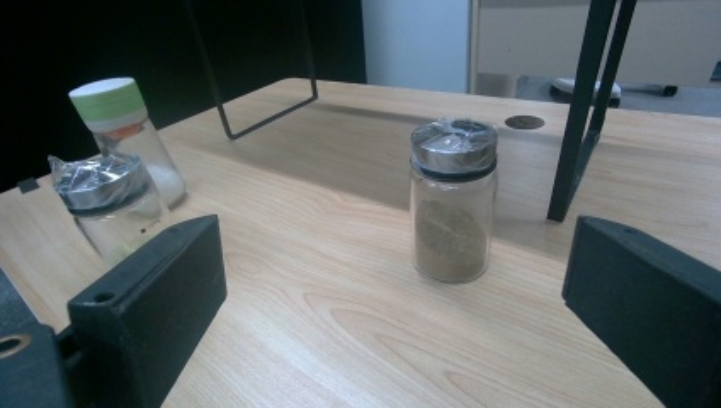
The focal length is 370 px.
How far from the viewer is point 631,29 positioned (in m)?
1.30

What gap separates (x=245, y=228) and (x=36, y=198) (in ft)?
1.26

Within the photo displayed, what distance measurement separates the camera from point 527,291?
0.29 m

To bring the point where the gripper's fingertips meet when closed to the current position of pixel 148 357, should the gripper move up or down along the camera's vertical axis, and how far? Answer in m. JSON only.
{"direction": "down", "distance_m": 0.021}

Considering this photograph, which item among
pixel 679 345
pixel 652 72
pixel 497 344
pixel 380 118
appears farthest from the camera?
pixel 652 72

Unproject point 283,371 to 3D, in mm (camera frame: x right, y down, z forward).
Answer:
(-54, 117, 259)

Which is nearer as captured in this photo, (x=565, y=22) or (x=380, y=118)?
(x=380, y=118)

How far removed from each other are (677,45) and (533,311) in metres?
1.48

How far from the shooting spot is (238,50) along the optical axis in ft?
3.85

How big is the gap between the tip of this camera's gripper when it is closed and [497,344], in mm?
185

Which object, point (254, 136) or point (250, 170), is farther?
point (254, 136)

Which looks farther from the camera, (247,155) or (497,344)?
(247,155)

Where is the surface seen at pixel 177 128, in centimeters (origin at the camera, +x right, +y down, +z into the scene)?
(-39.0, -16.3, 78.7)

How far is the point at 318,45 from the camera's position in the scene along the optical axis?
1536mm

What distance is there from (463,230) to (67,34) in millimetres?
1065

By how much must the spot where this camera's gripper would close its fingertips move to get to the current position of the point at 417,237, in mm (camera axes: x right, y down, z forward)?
(37, 20, 187)

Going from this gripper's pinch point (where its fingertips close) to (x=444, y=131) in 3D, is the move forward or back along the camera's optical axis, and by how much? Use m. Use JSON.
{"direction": "forward", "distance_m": 0.160}

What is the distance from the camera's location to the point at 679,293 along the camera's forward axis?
6.8 cm

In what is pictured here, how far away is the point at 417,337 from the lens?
0.874ft

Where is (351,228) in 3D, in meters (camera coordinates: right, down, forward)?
(-0.010, 0.025, 0.394)

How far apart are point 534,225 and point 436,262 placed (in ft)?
0.41

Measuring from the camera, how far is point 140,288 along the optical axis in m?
0.07

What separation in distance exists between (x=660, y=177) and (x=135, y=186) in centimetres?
50.9

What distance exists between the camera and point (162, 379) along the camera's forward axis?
0.232 ft

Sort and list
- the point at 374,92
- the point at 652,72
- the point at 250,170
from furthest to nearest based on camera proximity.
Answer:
the point at 652,72, the point at 374,92, the point at 250,170

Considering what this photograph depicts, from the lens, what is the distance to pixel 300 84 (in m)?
0.95

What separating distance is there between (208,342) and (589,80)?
35.5 cm
